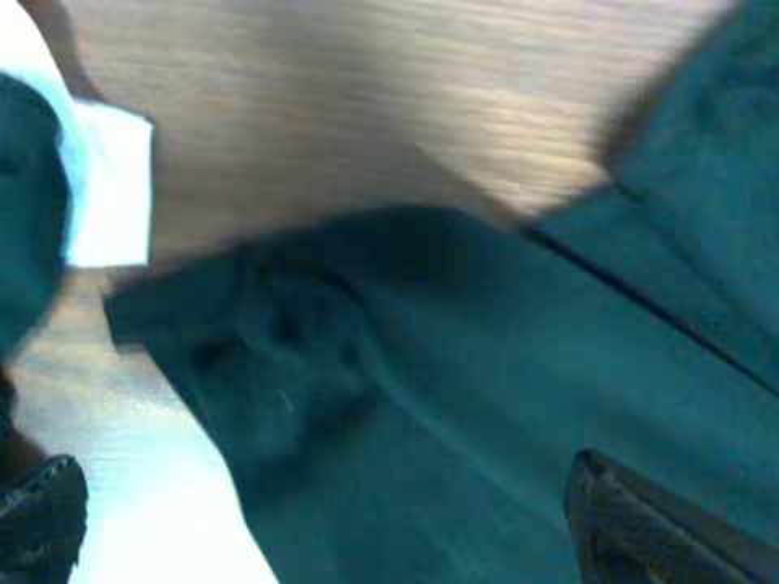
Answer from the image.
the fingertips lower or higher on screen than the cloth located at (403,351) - lower
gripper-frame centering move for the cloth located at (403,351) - right: 3.3 cm, down: 3.2 cm
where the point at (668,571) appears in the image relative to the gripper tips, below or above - below
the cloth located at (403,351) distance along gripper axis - 9.3 cm
